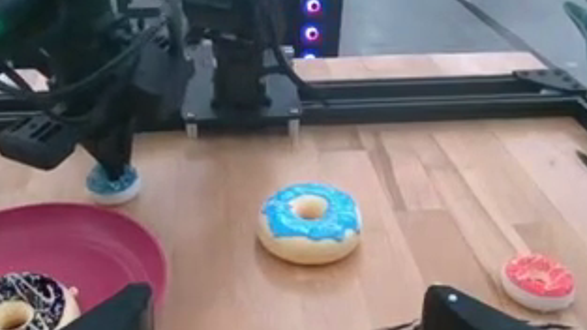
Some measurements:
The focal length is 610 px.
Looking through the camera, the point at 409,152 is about 632mm away.
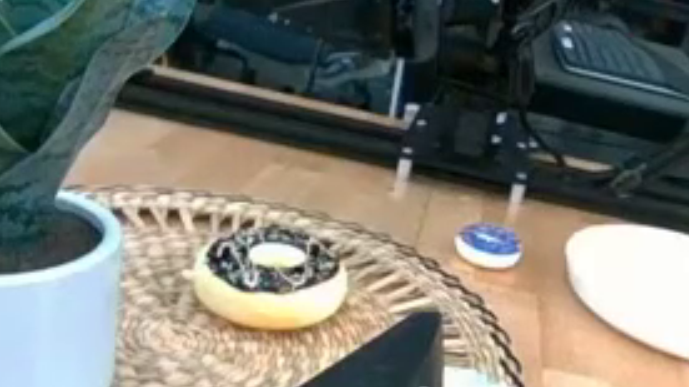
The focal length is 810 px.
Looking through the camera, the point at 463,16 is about 602mm away.
